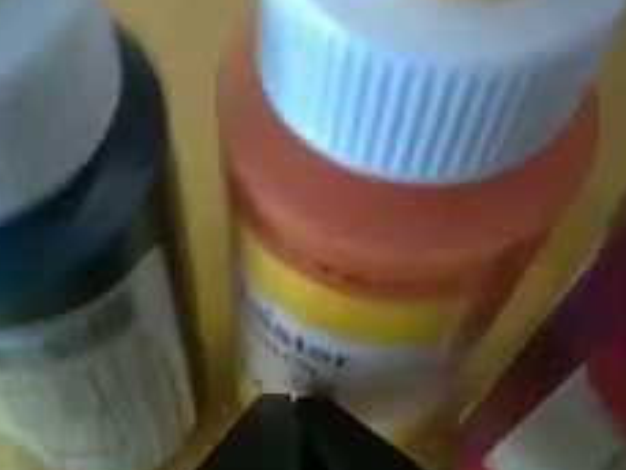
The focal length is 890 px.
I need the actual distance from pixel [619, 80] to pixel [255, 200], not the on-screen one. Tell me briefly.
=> Somewhere around 11.3 cm.
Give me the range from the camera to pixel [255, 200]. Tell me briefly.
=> 8.1 cm.
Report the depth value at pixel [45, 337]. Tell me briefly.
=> About 8.2 cm.
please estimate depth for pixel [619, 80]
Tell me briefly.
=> 17.3 cm or so.
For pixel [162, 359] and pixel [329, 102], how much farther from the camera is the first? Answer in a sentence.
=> Pixel [162, 359] is farther by 3.6 cm.
